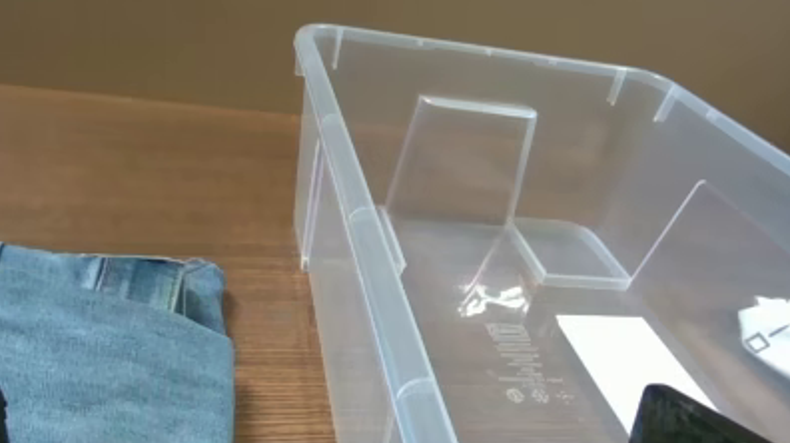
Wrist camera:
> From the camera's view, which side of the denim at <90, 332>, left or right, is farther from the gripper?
Left
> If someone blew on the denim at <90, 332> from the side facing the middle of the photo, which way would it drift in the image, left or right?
Left
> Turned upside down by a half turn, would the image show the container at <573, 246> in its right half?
No
